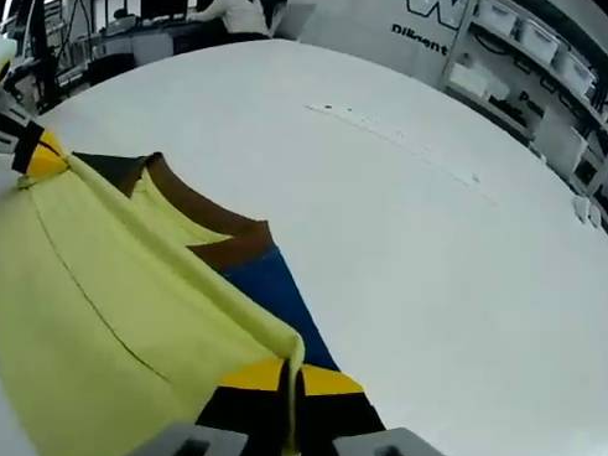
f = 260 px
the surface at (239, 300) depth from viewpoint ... 121 millimeters
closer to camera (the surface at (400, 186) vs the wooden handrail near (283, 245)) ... no wooden handrail in view
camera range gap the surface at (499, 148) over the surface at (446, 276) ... 289 millimeters
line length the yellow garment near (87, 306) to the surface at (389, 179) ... 266 millimeters
